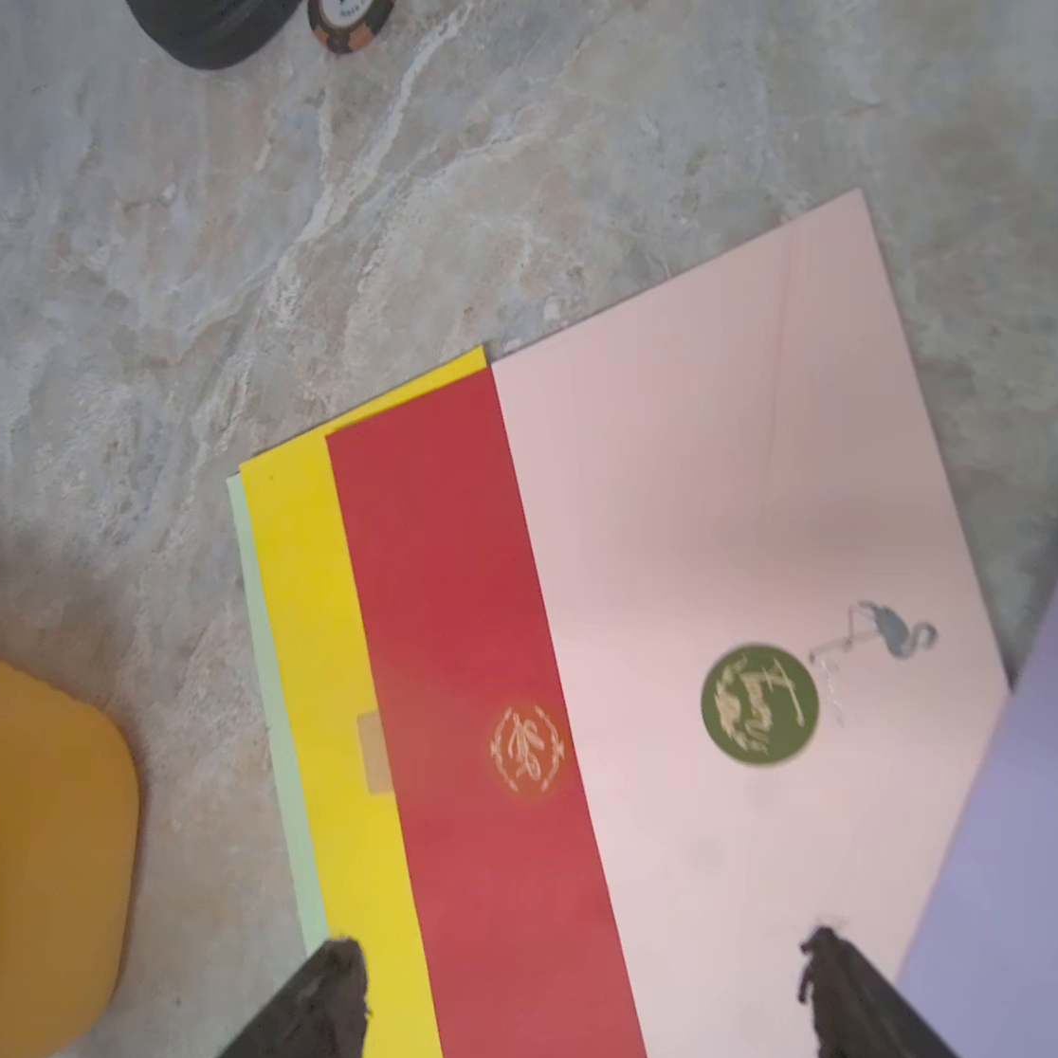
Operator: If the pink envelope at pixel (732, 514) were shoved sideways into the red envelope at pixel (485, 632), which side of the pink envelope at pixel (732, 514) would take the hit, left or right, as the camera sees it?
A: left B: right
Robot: A: left
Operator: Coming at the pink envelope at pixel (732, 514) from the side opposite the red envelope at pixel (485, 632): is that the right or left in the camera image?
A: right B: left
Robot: A: right
